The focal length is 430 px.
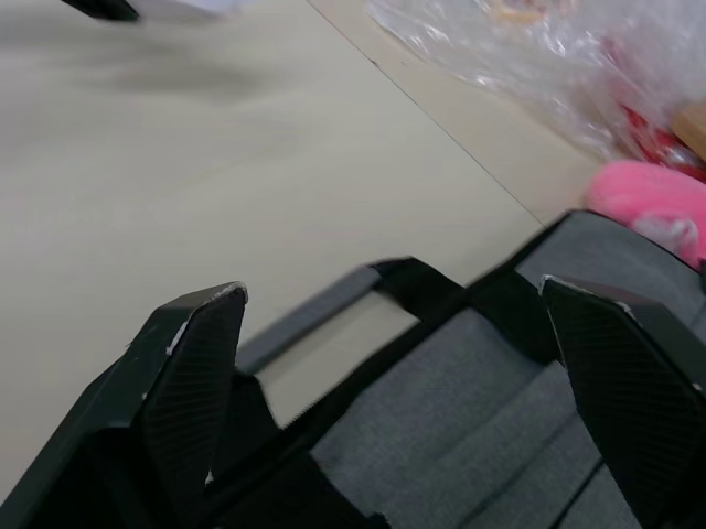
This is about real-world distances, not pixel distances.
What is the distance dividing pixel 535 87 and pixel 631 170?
5.41 inches

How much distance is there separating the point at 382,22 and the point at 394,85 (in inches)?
4.89

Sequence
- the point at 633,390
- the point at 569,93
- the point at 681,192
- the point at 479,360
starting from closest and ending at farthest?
the point at 633,390 < the point at 479,360 < the point at 681,192 < the point at 569,93

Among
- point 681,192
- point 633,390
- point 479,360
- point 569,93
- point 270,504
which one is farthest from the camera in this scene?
point 569,93

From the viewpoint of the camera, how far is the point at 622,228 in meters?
0.273

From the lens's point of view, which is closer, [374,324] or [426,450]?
[426,450]

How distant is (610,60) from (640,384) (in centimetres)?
39.8

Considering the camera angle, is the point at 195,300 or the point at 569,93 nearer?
the point at 195,300

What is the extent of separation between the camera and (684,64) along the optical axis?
37.9 centimetres

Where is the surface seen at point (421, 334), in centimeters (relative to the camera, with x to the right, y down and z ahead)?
(3.3, 3.5, 20.8)

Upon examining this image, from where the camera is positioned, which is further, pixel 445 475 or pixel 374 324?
pixel 374 324

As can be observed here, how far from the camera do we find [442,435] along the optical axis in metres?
0.172

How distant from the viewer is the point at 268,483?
0.155m

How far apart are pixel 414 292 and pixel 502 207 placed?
0.383ft

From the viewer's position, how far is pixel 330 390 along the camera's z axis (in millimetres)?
205

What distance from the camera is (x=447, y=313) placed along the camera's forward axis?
0.712ft

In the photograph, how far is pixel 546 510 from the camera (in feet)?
0.512

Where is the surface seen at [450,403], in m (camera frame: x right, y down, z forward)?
(0.041, 0.060, 0.181)

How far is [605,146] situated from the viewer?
15.08 inches

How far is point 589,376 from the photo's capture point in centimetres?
8.3

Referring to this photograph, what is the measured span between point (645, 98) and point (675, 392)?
1.338 feet

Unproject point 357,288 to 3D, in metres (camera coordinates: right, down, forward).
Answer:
(0.002, 0.016, 0.257)

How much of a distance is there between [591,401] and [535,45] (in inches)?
16.75
